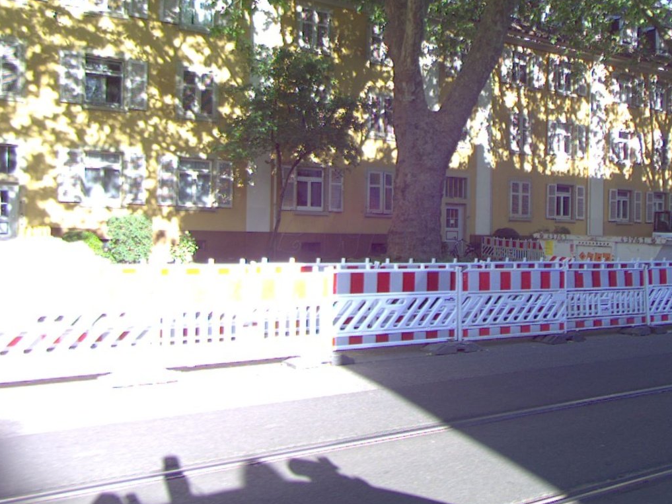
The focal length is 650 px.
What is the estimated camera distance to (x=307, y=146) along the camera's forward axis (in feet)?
65.1

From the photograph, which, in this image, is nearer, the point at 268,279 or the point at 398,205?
the point at 268,279

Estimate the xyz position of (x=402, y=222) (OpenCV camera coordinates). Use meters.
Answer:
(1.29, -0.55, 12.57)

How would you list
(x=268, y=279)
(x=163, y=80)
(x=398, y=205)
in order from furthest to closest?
(x=163, y=80) > (x=398, y=205) > (x=268, y=279)

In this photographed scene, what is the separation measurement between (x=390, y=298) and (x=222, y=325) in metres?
2.71

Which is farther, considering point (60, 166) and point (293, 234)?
point (293, 234)

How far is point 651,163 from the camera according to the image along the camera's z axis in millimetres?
34994

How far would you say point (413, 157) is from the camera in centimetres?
1250

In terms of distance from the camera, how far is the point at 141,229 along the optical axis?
18.8 meters

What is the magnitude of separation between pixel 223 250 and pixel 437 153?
1188cm

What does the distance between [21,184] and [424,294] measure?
14.4m

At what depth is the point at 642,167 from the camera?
114 feet

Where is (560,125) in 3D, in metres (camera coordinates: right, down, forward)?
(10.90, -5.93, 31.49)

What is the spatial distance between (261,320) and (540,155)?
24.7 meters

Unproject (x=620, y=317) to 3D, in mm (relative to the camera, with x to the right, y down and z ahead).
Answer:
(4674, 1031, 10731)

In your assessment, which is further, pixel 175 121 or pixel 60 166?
pixel 175 121

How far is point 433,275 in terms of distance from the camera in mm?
8729

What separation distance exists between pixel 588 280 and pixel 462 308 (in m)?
2.03

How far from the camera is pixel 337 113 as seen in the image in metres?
21.1

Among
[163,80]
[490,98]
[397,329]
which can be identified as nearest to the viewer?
[397,329]

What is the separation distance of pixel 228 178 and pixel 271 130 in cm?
234

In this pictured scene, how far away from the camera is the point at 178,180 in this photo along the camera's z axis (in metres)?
22.3

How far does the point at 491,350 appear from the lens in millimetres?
8249
